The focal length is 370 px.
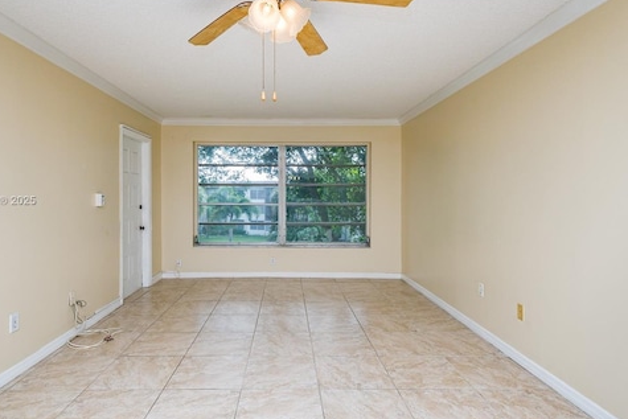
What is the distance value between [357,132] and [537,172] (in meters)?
3.26

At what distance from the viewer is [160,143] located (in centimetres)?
538

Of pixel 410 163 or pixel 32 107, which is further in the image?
pixel 410 163

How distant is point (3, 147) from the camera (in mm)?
2289

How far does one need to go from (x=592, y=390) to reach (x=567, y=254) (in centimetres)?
76

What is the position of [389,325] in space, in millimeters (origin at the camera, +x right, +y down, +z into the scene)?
(708, 1112, 3632)

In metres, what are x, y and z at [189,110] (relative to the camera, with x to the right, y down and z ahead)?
(-1.67, -1.32, 4.80)

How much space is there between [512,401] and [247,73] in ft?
10.5

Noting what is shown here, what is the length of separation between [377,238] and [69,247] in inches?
159

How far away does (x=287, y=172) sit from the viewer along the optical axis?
571 centimetres

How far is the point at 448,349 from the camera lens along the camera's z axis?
10.2 feet

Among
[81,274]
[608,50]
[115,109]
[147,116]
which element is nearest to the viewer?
[608,50]

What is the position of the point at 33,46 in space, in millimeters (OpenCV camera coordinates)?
(-2047, -1186, 2538)

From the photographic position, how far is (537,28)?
2.56 m

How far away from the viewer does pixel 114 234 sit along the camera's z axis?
12.8 feet

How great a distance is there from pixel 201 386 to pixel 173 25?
240 cm

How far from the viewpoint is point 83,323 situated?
3.25 meters

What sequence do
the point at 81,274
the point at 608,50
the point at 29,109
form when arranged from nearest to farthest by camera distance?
the point at 608,50 < the point at 29,109 < the point at 81,274

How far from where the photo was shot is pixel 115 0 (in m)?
2.06

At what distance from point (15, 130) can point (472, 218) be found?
374 cm

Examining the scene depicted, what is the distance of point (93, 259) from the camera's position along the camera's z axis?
11.3 feet

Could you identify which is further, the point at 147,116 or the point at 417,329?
the point at 147,116

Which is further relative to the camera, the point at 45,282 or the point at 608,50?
the point at 45,282
